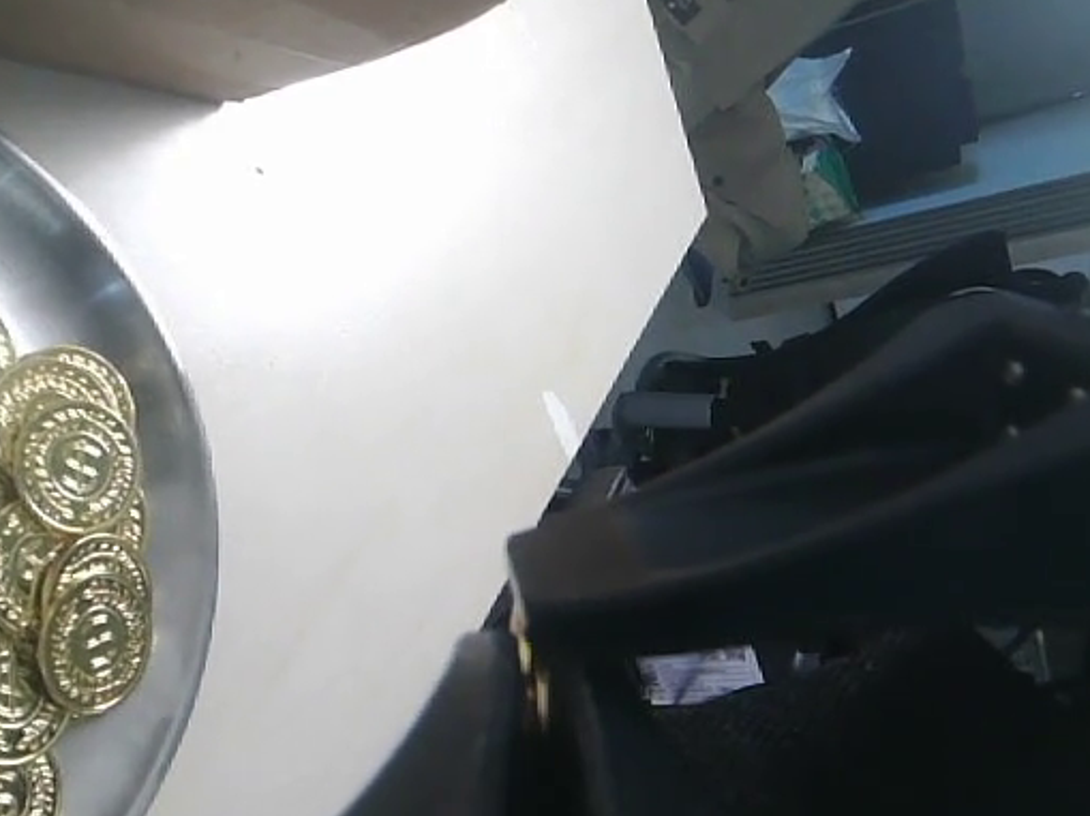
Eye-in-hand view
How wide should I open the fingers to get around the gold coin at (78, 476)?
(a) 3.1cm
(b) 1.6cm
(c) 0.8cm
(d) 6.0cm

a

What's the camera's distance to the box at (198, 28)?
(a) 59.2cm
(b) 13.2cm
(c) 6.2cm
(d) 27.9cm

d

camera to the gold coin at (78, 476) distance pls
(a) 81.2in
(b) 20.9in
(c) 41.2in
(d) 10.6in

d

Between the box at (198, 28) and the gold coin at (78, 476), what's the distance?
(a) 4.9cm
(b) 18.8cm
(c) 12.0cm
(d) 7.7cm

c

